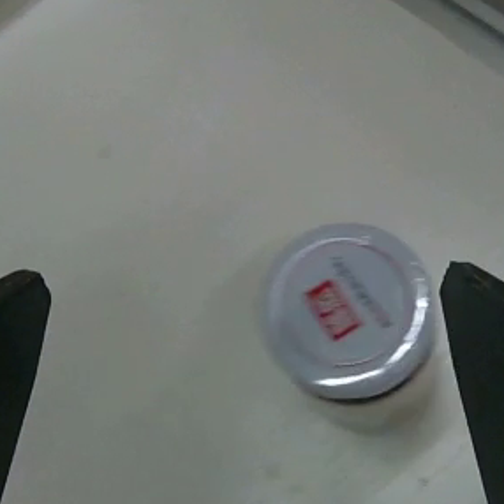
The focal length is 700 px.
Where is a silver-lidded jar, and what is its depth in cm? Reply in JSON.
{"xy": [351, 318], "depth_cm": 23.0}
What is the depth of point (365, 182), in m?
0.358
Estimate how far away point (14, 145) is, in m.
0.417
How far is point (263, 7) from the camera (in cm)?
42.3
